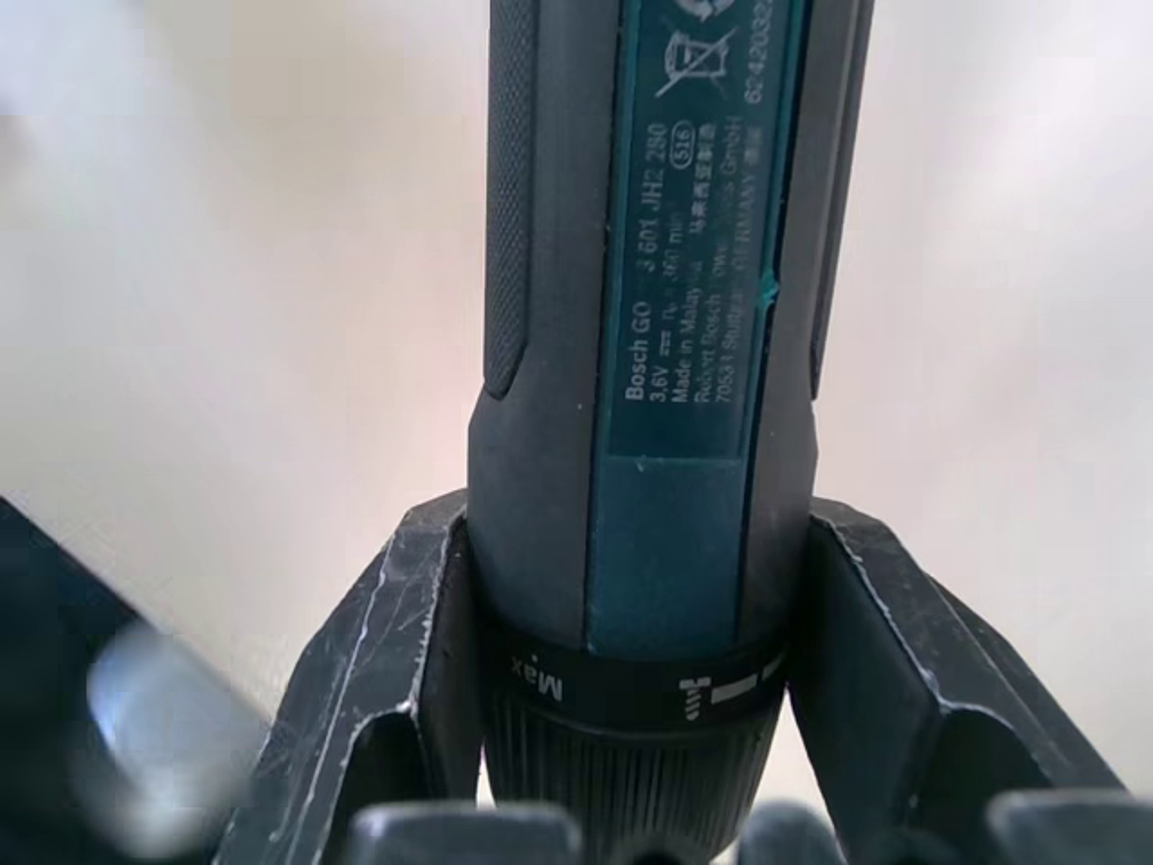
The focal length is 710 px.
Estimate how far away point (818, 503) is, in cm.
8.1
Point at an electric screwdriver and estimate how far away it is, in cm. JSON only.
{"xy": [671, 136], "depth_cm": 5.7}
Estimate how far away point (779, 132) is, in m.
0.06
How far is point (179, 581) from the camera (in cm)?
20.1
